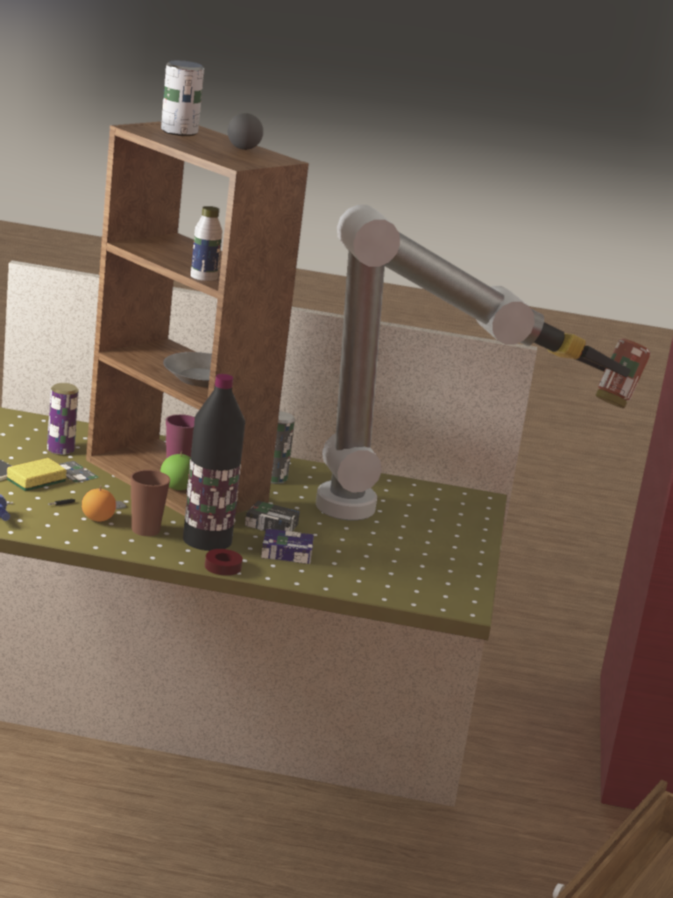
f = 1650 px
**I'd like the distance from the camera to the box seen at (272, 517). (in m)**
3.00m.

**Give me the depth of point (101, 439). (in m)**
3.19m.

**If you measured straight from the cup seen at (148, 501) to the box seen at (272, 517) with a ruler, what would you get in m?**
0.24m.

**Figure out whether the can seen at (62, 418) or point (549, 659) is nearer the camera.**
The can seen at (62, 418).

